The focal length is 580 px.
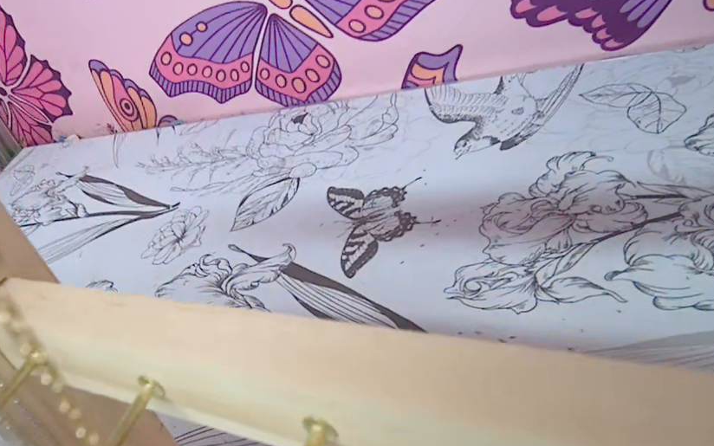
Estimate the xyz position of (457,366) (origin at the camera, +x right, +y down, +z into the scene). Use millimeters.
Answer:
(15, 22, 98)

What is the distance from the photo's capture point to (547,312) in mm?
326

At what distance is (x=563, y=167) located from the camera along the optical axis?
40.6 centimetres

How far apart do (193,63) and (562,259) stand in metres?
0.423

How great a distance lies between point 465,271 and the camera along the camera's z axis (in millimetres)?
361

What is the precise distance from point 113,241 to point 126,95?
23.7 centimetres

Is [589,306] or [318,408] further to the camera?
[589,306]

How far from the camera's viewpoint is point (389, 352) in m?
0.104

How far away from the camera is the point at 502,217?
15.26 inches

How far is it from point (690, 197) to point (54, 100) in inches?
25.88

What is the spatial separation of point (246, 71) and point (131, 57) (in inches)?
5.42

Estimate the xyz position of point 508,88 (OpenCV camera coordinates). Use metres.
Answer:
(0.106, -0.090, 0.489)

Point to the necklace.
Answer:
(57, 382)

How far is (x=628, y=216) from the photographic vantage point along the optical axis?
0.363m

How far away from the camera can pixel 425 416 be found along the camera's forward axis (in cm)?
9.3

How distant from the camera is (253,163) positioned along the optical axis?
517mm

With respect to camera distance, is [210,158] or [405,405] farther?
[210,158]

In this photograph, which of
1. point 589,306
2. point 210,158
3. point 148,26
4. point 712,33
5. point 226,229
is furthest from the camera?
point 148,26
